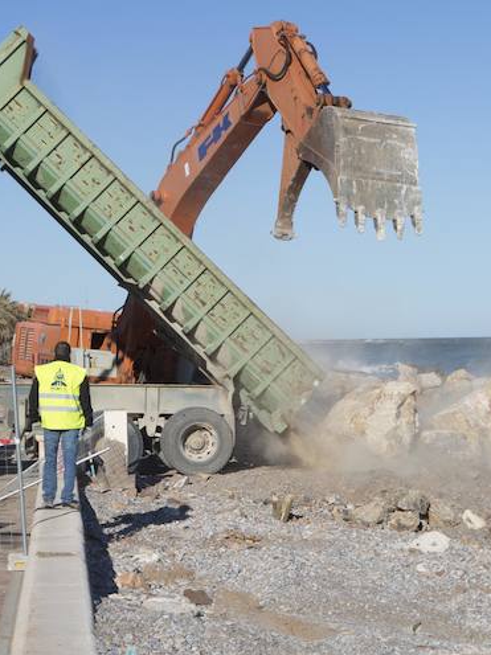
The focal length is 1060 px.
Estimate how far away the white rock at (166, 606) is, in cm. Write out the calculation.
Edges: (142, 604), (196, 607)
Physical span ≈ 39.7 cm
Apparent span = √((196 - 142)² + (607 - 604)²) = 54 px
Depth = focal length × physical span / apparent span = 1060 × 39.7 / 54 = 779.3 cm
